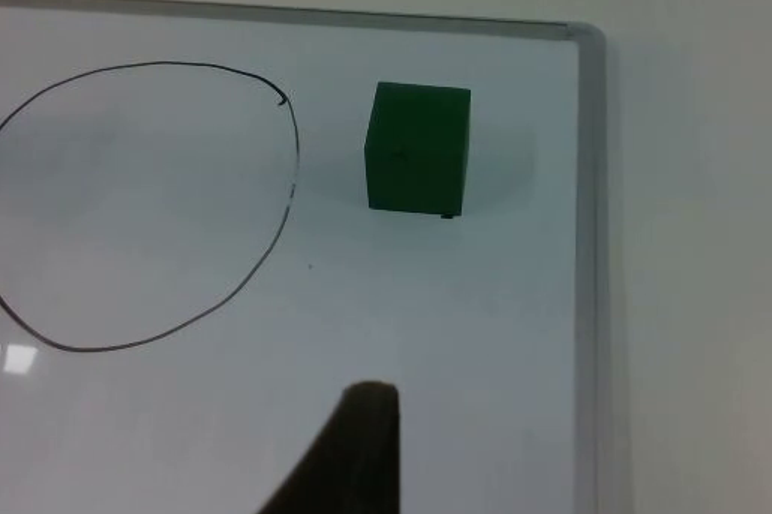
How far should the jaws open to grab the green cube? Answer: approx. 0.050 m
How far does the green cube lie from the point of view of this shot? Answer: approx. 0.449 m
